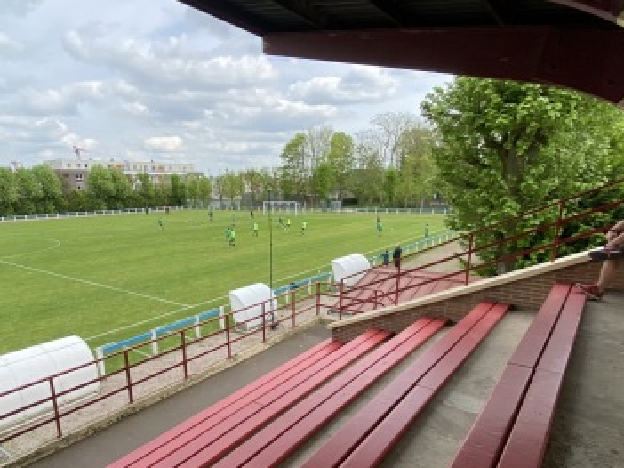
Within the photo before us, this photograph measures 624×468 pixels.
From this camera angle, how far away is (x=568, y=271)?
746 centimetres

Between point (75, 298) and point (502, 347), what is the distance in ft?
70.8

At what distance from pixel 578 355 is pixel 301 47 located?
18.3 ft

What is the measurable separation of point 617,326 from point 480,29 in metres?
3.86

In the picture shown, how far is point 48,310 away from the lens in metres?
19.9

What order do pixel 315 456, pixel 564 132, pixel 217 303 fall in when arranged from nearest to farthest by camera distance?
pixel 315 456
pixel 564 132
pixel 217 303

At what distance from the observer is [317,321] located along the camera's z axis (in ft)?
44.3

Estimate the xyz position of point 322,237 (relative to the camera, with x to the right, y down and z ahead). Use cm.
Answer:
(82, 66, 4609)

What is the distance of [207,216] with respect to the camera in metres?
79.3

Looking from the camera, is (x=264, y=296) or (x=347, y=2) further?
(x=264, y=296)

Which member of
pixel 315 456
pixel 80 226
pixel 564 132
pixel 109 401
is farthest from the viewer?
pixel 80 226

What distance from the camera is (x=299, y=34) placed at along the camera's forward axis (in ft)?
24.3

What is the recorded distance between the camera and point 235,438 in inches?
196

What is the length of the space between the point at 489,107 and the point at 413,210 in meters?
69.1

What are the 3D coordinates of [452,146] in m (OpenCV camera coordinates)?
(4.57, -2.74, 16.69)

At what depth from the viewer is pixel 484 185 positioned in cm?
1595

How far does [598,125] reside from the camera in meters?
16.5

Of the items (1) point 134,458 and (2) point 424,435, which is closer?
(2) point 424,435

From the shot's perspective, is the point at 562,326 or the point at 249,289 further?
the point at 249,289

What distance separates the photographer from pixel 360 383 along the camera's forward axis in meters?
5.48

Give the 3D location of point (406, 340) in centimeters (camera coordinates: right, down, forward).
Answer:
(145, 172, 735)

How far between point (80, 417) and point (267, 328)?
20.5ft

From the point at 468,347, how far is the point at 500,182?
10.8 metres
